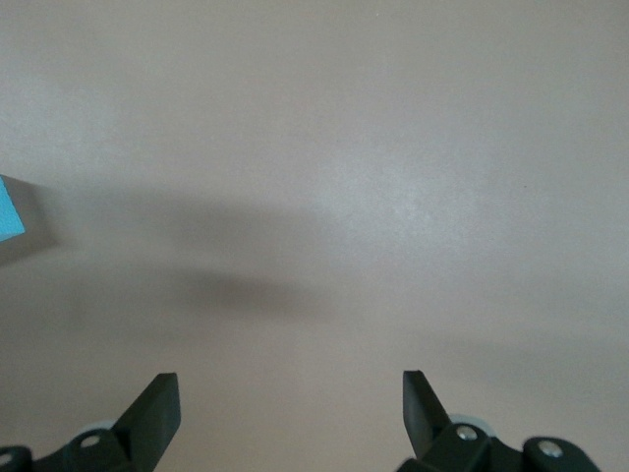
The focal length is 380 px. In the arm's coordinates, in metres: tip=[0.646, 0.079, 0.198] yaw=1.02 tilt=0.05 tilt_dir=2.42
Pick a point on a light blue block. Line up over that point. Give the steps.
Light blue block: at (12, 226)
Going straight down, the gripper lands at: (301, 286)
Gap right in the image ≈ -0.260 m
Gap up in the image ≈ 0.062 m
Image right, in the arm's axes = (cos(yaw), sin(yaw)) = (cos(1.02), sin(1.02)) = (0.523, 0.852)
Image up, in the arm's axes = (-sin(yaw), cos(yaw)) = (-0.852, 0.523)
Move = gap right * image right + gap up * image up = -0.260 * (0.523, 0.852) + 0.062 * (-0.852, 0.523) = (-0.189, -0.189) m
Goal = tip + move = (0.646, 0.079) + (-0.189, -0.189) = (0.457, -0.110) m
Length of the move = sqrt((-0.189)^2 + (-0.189)^2) = 0.267 m
Lined up already (within 0.02 m)? 0.267 >= 0.02, so no
